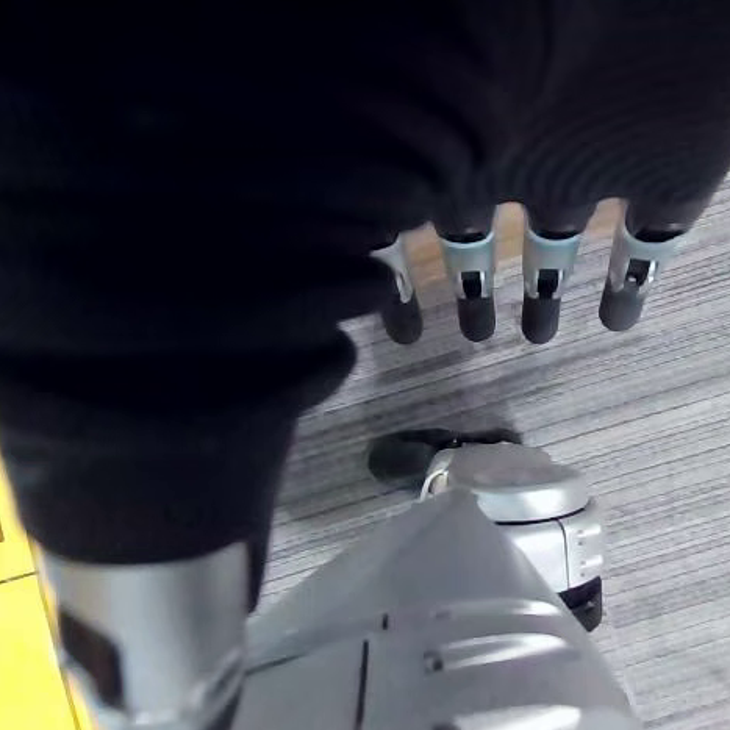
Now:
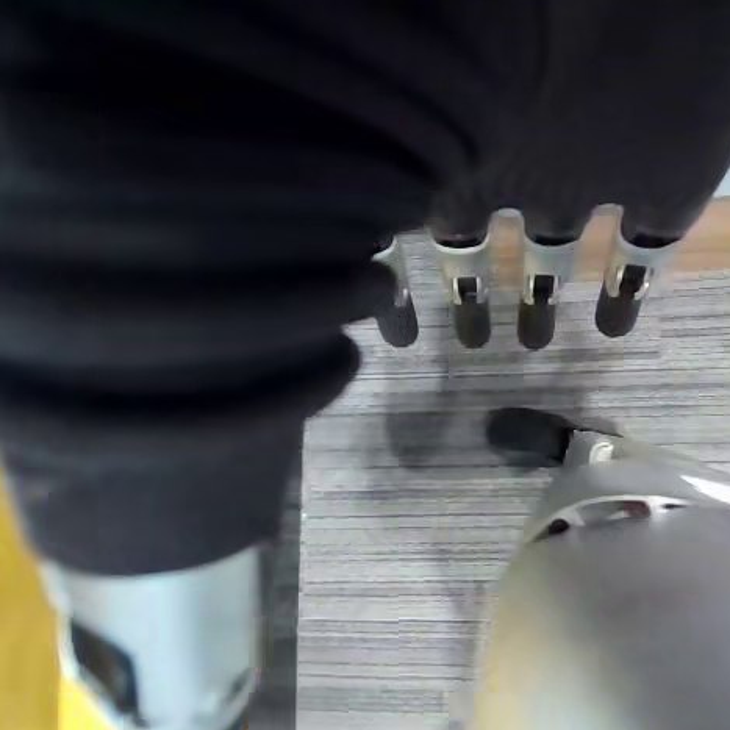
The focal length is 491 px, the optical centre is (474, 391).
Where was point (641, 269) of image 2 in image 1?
on the gripper
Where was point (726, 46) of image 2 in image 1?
on the gripper
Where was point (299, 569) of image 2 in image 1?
hidden
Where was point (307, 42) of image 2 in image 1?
on the gripper
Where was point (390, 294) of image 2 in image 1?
on the gripper
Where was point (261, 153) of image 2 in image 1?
on the gripper
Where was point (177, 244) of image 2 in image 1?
on the gripper
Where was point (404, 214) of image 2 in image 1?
on the gripper
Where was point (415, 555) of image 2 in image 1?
hidden
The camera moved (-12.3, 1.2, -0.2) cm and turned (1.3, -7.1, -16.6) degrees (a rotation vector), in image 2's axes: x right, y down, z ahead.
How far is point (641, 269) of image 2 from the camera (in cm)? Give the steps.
Same point in image 1: it moves with the camera, so can't triangulate
Depth by eye ≈ 15.2 cm
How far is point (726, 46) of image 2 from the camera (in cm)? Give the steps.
Same point in image 1: it moves with the camera, so can't triangulate
Depth by eye ≈ 6.5 cm
